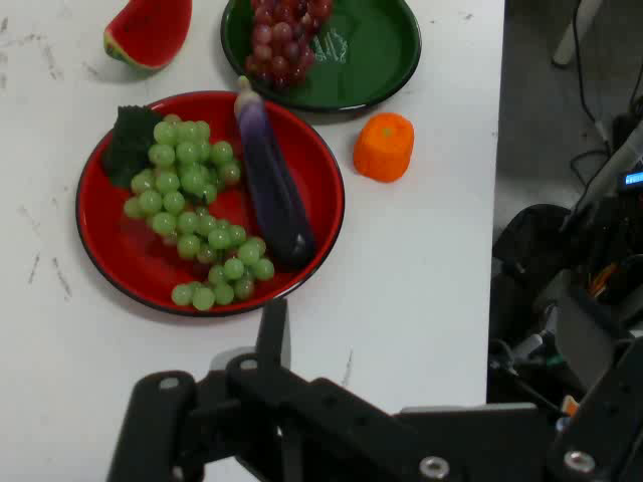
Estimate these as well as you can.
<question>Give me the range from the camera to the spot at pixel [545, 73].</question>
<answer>~158.8 cm</answer>
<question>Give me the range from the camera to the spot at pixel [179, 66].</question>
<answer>~68.0 cm</answer>
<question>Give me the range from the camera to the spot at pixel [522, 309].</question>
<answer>~107.4 cm</answer>
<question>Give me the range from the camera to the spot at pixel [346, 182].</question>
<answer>~62.3 cm</answer>
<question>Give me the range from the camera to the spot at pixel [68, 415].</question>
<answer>~49.6 cm</answer>
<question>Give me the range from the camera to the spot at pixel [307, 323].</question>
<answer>~54.8 cm</answer>
